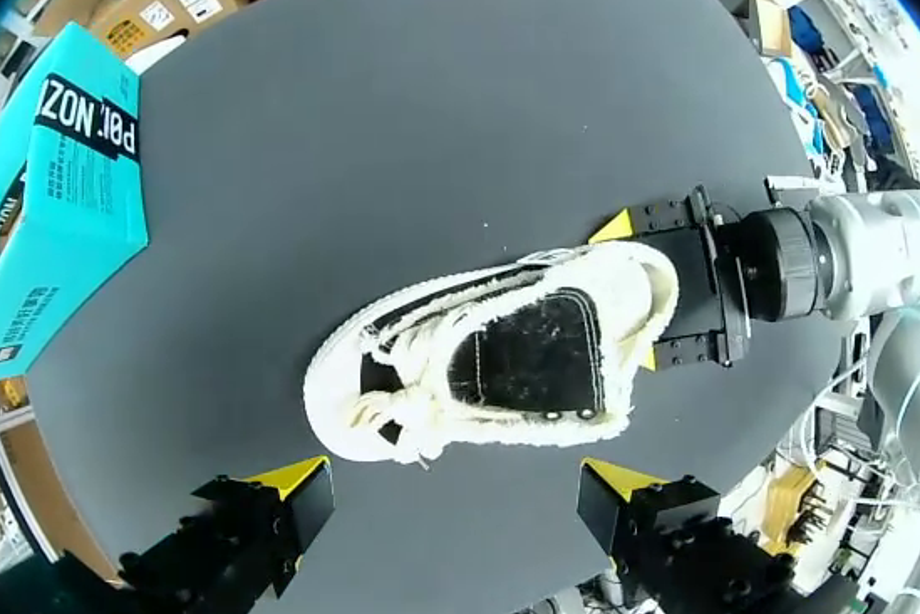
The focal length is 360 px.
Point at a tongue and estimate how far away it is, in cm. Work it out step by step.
Location: (533, 359)
Endpoints: (456, 352), (599, 352)
Apparent size = 599 - 456 = 143 px
Actual size ≈ 6.6 cm
Distance from the camera = focal length * actual size / apparent size = 360 * 6.6 / 143 = 16.6 cm
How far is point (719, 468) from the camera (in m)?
0.296
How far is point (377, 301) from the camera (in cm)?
22.8
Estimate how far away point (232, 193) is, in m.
0.216
